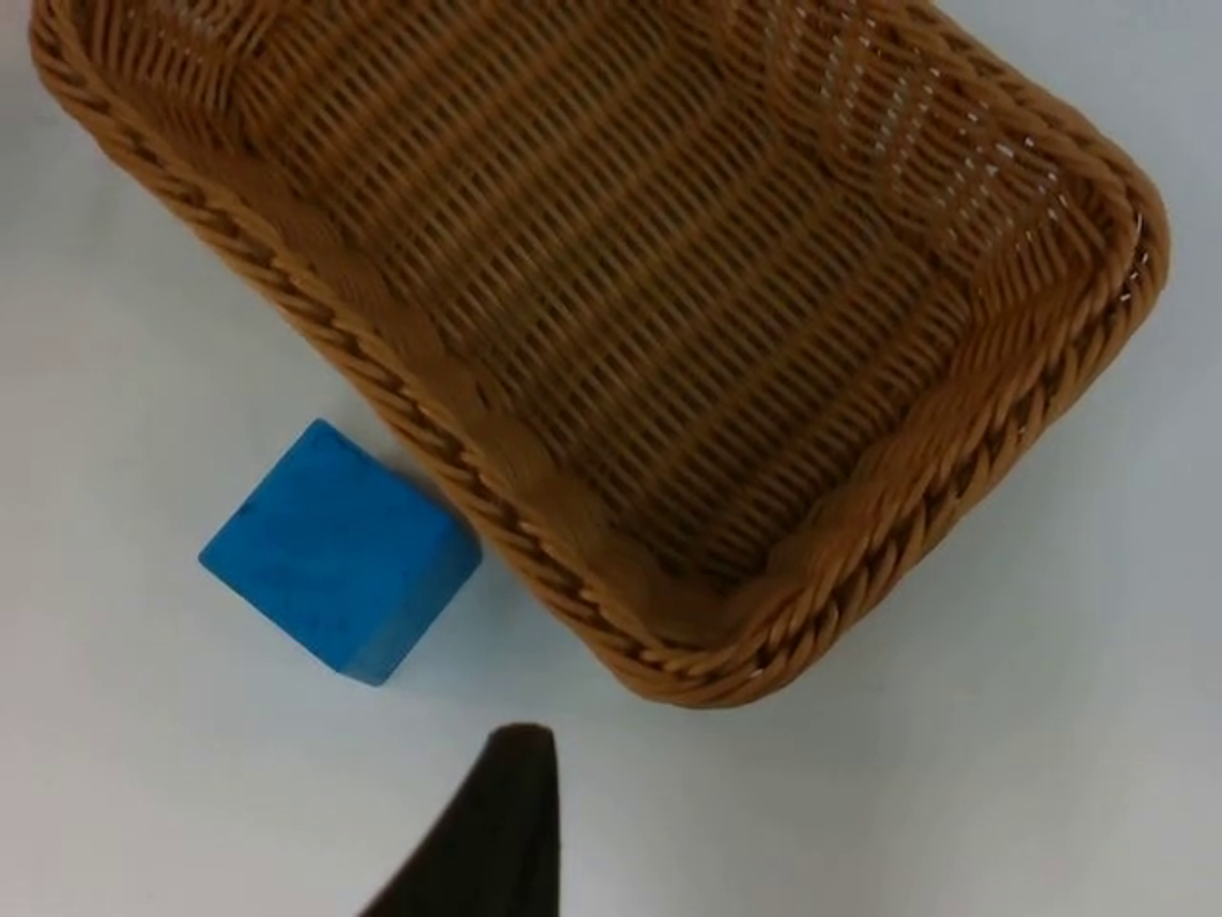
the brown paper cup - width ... Not in this picture.
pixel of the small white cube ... Not in frame.
